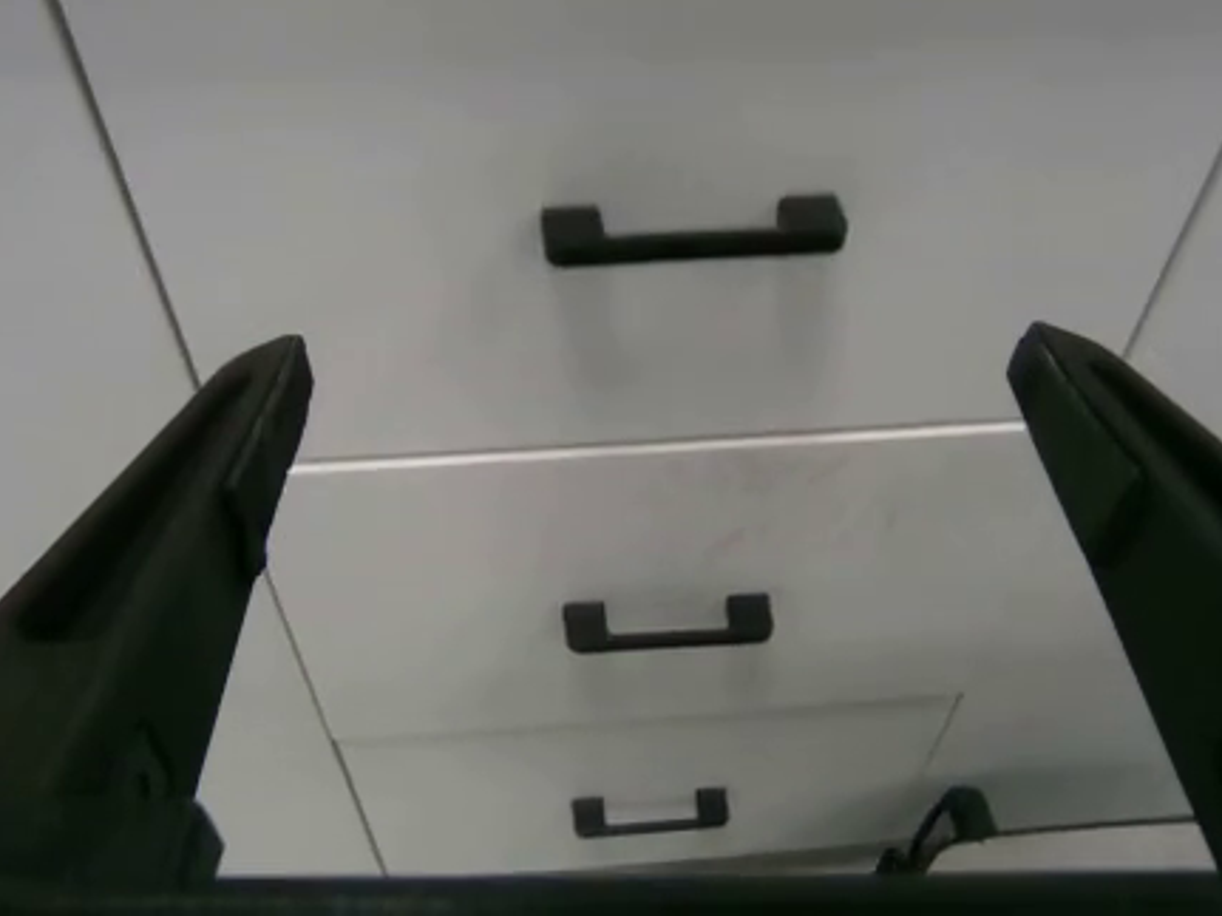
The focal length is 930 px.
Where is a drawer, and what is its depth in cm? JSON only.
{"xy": [412, 66], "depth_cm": 27.2}
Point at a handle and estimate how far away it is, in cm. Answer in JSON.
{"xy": [809, 231], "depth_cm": 30.0}
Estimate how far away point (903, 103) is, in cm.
29.2
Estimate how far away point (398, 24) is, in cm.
26.4
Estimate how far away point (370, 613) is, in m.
0.441
